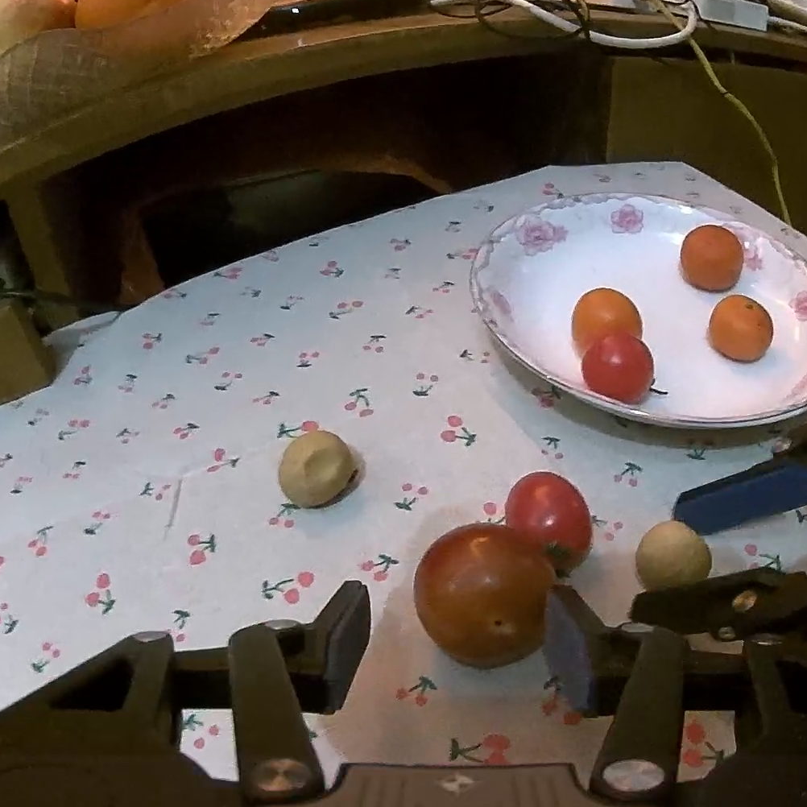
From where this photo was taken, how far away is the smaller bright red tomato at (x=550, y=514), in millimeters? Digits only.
188
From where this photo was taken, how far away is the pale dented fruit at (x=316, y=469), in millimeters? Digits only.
209
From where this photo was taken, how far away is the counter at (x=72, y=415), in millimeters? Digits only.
264
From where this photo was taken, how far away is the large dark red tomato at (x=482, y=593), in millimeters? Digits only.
143
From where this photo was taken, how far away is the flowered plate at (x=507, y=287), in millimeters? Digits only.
274
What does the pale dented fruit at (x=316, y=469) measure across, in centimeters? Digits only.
3.0
